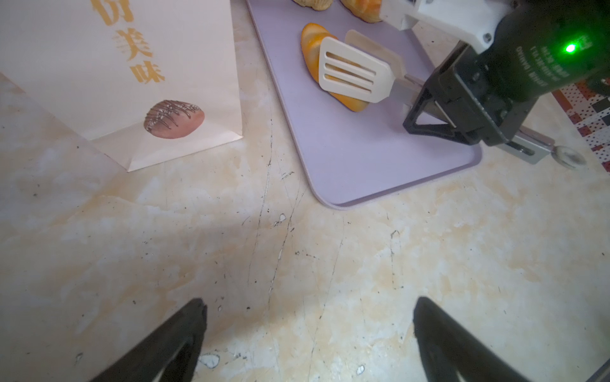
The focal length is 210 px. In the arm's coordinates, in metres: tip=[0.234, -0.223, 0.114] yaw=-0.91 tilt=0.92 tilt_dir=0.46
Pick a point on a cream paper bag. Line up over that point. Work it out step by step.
Cream paper bag: pixel (128, 68)
Spot straight below the gripper: (278, 303)
Gap right in the image ≈ -0.106 m
Gap up in the image ≈ 0.121 m
Image right, in the arm's axes = (cos(yaw), sin(yaw)) = (cos(-0.91), sin(-0.91)) = (0.614, -0.790)
Image up, in the arm's axes = (-sin(yaw), cos(yaw)) = (0.790, 0.614)
Move = gap right · image right + gap up · image up = -0.106 · (0.614, -0.790) + 0.121 · (0.790, 0.614) = (0.031, 0.158) m
New position = tip + move = (0.234, -0.223) + (0.031, 0.158) = (0.265, -0.065) m
Distance to move = √(0.031² + 0.158²) = 0.161 m
Lined up to begin with (within 0.02 m)? 0.161 ≥ 0.02, so no
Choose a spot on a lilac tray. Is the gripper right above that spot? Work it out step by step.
Lilac tray: pixel (363, 159)
Spot straight below the gripper: (278, 303)
Gap right in the image ≈ 0.095 m
Gap up in the image ≈ 0.144 m
Image right, in the arm's axes = (cos(yaw), sin(yaw)) = (cos(-0.91), sin(-0.91)) = (0.614, -0.790)
Image up, in the arm's axes = (-sin(yaw), cos(yaw)) = (0.790, 0.614)
Move = gap right · image right + gap up · image up = 0.095 · (0.614, -0.790) + 0.144 · (0.790, 0.614) = (0.172, 0.013) m
New position = tip + move = (0.234, -0.223) + (0.172, 0.013) = (0.406, -0.210) m
Distance to move = √(0.172² + 0.013²) = 0.172 m
Lined up (within 0.02 m)? 0.172 ≥ 0.02, so no
